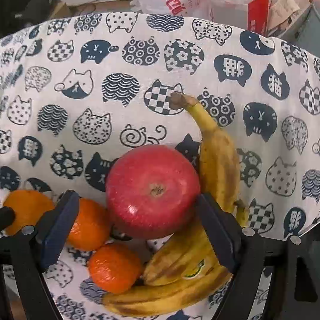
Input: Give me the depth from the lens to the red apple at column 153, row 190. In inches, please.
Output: I'd say 4.3 in.
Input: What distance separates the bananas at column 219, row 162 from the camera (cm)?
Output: The depth is 12.8 cm.
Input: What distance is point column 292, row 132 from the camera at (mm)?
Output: Maybe 149 mm.
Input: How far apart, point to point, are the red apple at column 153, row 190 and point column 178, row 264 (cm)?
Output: Looks like 7.0 cm.
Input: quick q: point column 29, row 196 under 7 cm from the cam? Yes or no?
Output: no
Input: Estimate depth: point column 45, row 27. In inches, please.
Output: The camera is 6.8 in from point column 45, row 27.
